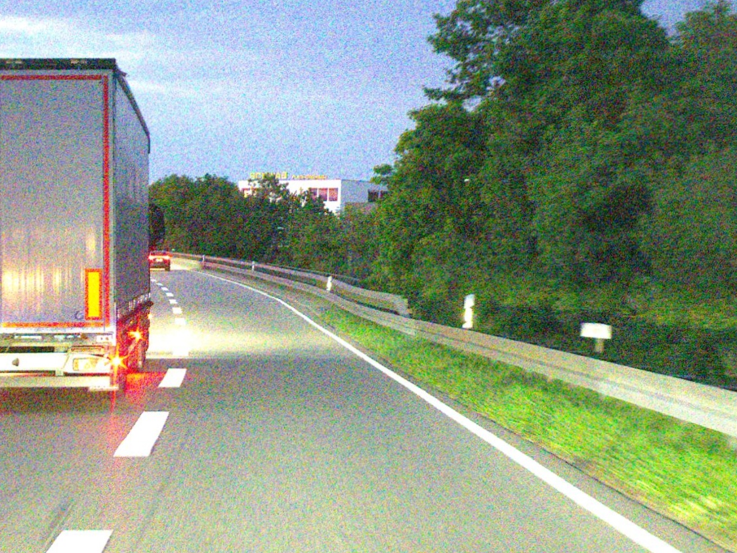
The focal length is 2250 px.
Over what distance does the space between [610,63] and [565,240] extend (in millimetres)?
3985

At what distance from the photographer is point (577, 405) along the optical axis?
23.0m

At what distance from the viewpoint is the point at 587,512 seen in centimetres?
1472

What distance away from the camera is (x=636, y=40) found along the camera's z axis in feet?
158

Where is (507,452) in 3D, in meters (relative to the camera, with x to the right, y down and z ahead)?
(1.20, 1.51, 19.43)

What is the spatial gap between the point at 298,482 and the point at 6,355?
37.3 ft

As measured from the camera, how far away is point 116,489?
636 inches

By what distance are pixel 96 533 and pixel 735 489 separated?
4253 mm

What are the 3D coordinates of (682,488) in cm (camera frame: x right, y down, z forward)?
(216, 145, 1555)

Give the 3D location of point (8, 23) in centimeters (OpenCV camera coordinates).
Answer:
(-376, -263, 2349)

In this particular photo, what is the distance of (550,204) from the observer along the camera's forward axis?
180 ft

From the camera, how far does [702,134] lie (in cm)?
4494

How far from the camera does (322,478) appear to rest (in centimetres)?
1711

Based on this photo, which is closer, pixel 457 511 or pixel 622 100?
pixel 457 511

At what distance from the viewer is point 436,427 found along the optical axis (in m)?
22.8

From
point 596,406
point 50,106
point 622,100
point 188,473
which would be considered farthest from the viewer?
point 622,100

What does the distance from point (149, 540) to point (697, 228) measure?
2231 cm

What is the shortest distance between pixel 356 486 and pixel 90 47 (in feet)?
28.6

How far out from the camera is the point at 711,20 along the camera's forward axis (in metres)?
55.6

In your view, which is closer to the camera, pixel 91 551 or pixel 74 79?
pixel 91 551

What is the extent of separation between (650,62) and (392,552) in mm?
35807

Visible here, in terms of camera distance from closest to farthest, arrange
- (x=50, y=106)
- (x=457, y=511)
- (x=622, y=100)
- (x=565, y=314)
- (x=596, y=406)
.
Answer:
(x=457, y=511) < (x=596, y=406) < (x=50, y=106) < (x=622, y=100) < (x=565, y=314)
